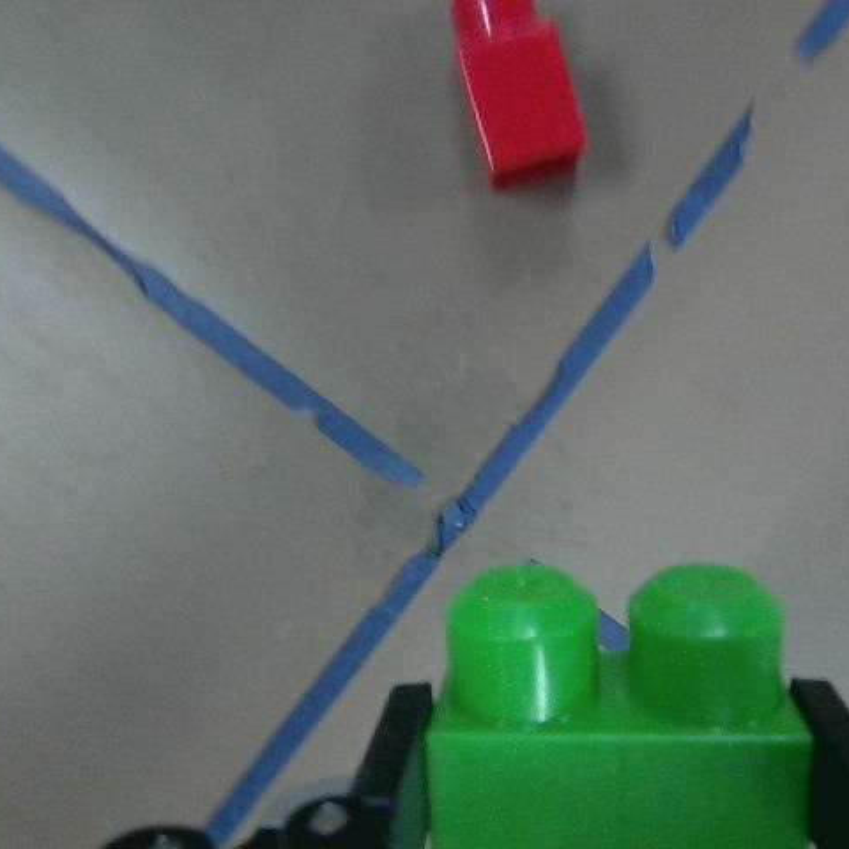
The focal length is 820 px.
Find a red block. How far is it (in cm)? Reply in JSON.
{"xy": [512, 53], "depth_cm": 24.4}
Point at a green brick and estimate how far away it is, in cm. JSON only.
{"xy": [669, 743], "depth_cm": 13.1}
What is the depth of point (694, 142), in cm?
28.2
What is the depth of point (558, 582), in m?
0.148
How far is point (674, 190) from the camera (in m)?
0.282
